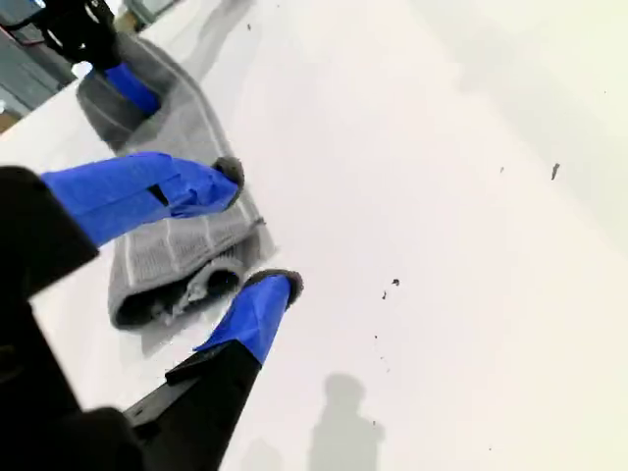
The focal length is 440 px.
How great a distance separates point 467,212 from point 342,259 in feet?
0.220

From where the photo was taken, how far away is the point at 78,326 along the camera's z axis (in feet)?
1.051

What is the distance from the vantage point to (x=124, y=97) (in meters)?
0.420

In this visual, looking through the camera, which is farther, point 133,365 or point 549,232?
point 133,365

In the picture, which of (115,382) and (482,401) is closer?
(482,401)

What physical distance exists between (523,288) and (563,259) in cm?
2.0

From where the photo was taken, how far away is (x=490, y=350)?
0.176m

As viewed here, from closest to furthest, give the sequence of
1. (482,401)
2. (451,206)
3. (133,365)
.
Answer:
(482,401)
(451,206)
(133,365)

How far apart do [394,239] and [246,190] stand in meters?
0.124

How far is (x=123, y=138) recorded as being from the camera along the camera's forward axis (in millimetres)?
427

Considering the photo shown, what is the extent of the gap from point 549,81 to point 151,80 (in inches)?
13.44

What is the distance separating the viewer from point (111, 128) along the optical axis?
16.72 inches

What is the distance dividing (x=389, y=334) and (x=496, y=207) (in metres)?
0.077

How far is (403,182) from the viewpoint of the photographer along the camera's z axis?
242mm

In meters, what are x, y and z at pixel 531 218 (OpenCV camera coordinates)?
(0.094, -0.007, 0.195)

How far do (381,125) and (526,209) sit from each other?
0.109 m

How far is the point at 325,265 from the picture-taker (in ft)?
0.786

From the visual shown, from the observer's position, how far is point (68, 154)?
489 millimetres

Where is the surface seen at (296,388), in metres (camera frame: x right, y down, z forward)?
(-0.010, 0.072, 0.210)

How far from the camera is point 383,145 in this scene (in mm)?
264

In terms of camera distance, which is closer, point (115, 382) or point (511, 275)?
point (511, 275)

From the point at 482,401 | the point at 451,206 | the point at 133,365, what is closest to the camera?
the point at 482,401

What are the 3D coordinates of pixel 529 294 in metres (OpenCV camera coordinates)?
(0.086, 0.024, 0.180)
